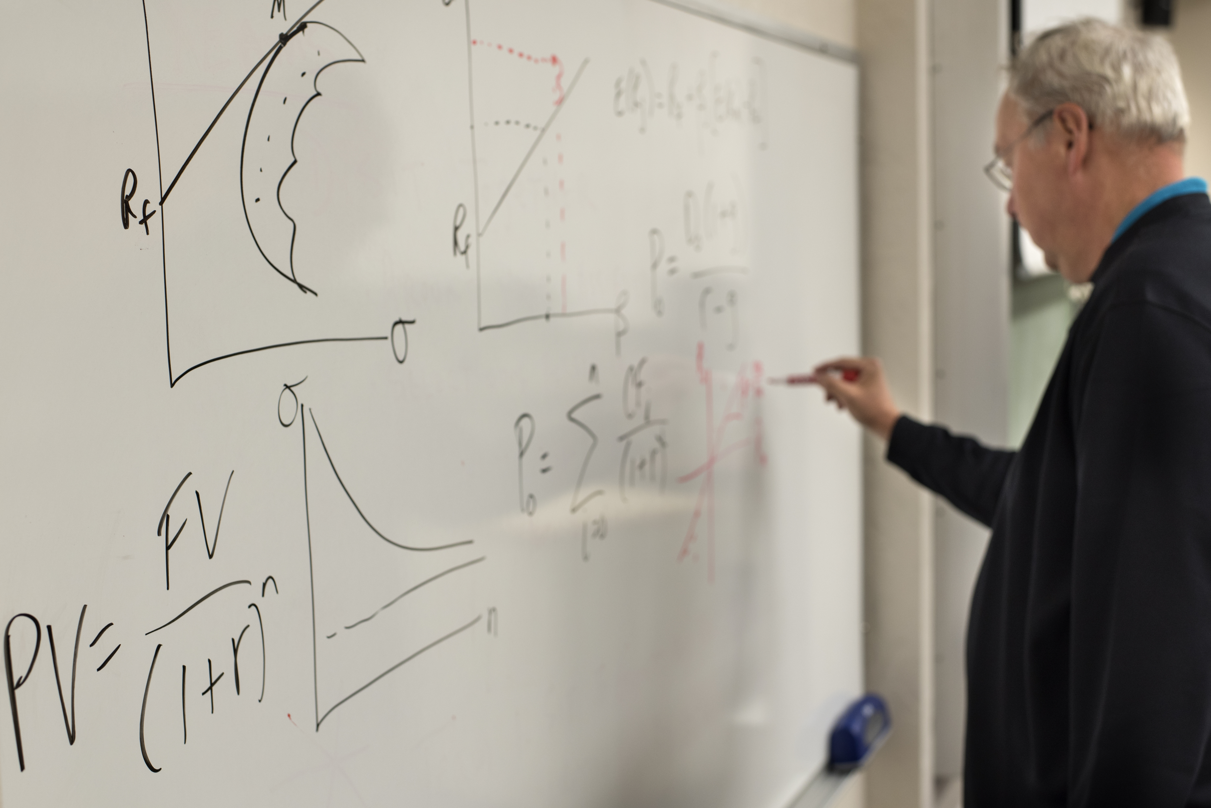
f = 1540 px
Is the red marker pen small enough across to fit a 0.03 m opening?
Yes.
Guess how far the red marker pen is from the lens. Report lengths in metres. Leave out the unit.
1.92
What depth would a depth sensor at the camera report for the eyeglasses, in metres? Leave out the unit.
2.08
